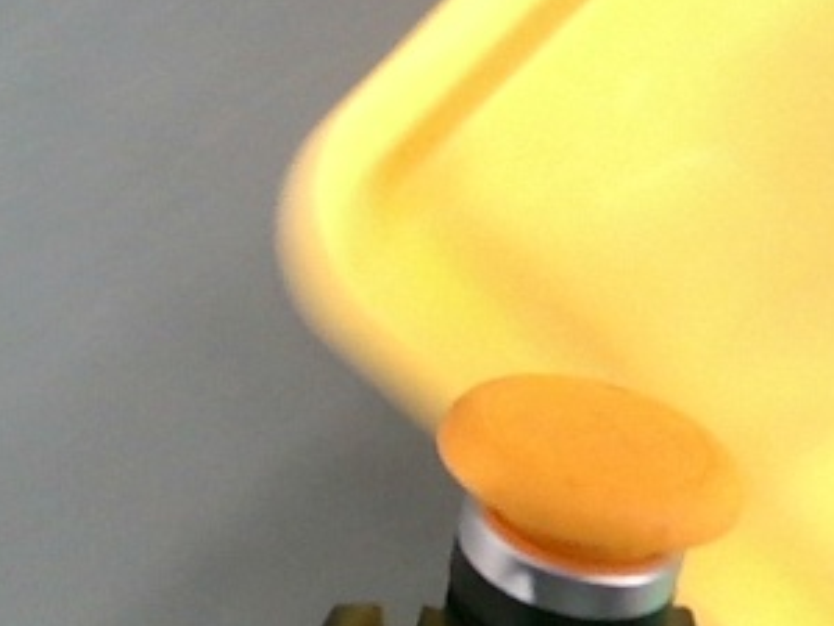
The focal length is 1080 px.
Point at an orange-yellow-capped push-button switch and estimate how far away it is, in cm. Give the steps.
Pixel: (596, 477)
Opposite edges: (443, 426), (731, 522)
Size in pixels = √((731 − 443)² + (522 − 426)²) = 304 px
True size ≈ 3.9 cm
Depth = focal length × true size / size in pixels = 1080 × 3.9 / 304 = 13.9 cm
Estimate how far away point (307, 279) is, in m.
0.28
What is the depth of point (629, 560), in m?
0.13
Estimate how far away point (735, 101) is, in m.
0.27
